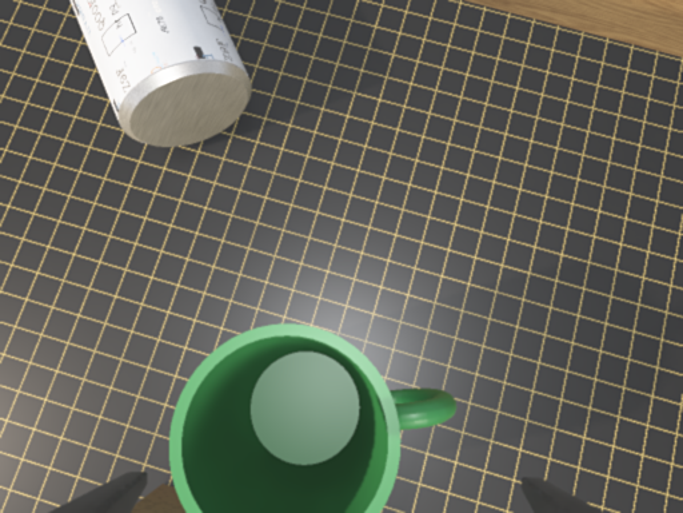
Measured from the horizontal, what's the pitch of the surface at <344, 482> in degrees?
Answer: 86
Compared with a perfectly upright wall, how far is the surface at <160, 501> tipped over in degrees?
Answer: 0
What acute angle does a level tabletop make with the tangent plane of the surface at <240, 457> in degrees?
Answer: 86
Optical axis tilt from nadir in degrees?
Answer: 11
